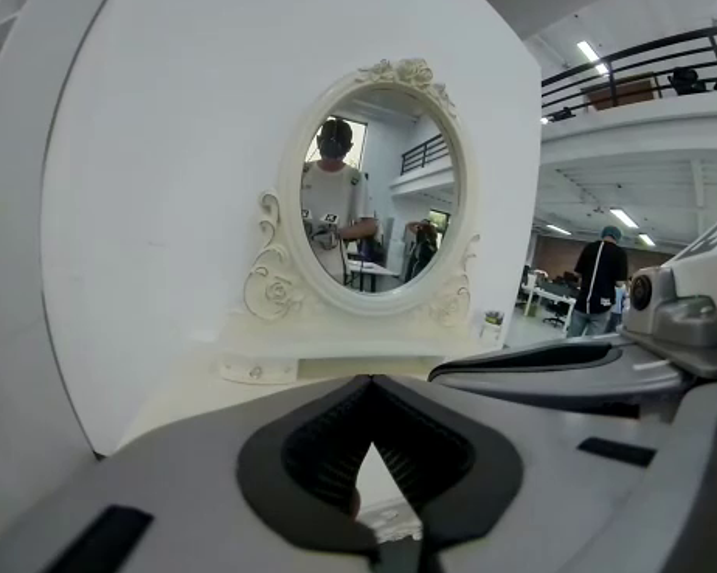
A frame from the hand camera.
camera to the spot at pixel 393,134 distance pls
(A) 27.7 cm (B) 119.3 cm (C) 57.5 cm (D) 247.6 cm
C
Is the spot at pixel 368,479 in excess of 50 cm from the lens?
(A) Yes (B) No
B
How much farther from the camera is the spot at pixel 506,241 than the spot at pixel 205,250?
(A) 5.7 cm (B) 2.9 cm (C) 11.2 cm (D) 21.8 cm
D
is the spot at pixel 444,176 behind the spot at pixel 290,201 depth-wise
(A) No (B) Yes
B
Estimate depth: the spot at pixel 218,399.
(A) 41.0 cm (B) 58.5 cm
A
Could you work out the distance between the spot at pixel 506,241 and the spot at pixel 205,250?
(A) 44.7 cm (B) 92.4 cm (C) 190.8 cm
B
